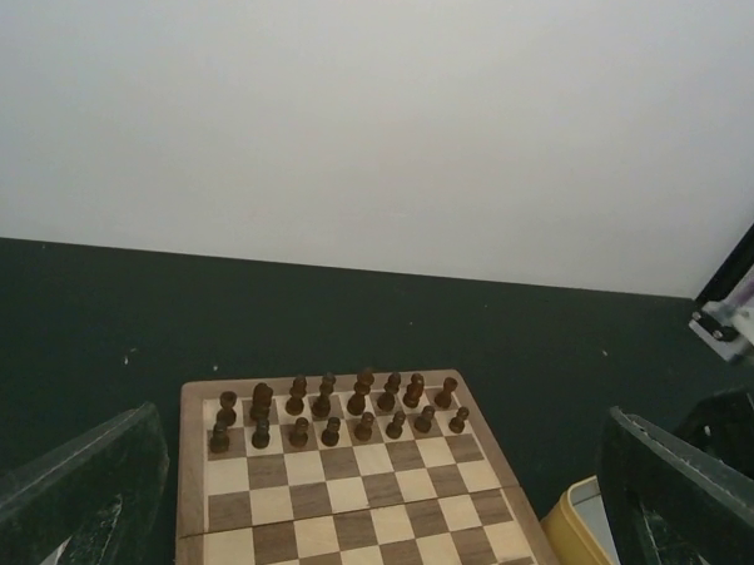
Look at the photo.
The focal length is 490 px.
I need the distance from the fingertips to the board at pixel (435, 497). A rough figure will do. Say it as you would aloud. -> thirty-six centimetres
